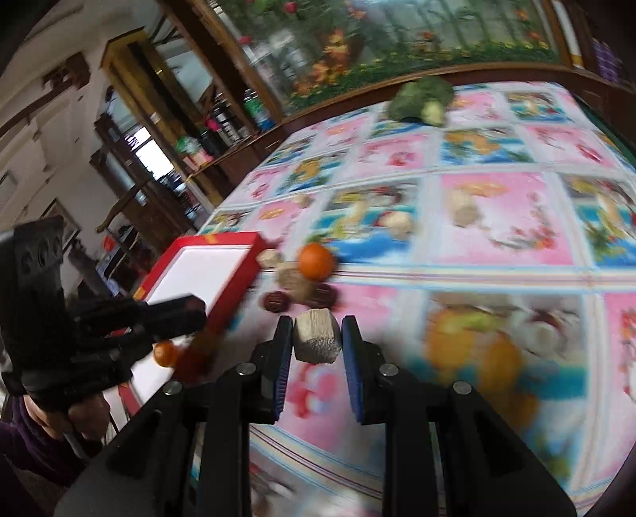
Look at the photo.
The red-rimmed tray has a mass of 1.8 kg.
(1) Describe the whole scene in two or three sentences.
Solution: A dark two-jaw gripper reaches over a table covered with a colourful patterned cloth, with a pale faceted chunk between its jaws. Small orange, brown and beige items are scattered on the cloth, along with a green vegetable and a red-rimmed white tray. A second dark gripper-like device is held by a hand at the left, and a window with plants outside is behind the table.
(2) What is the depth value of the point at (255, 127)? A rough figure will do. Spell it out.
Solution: fifty-eight inches
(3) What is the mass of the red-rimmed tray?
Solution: The red-rimmed tray has a mass of 1.8 kg.
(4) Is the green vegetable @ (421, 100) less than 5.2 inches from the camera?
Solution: no
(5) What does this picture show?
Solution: It shows a gripper at a pale chunk on a table with a brightly patterned cloth, with other small food-like items and a red-rimmed tray nearby.
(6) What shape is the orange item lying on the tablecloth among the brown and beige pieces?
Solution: Round, like a ball
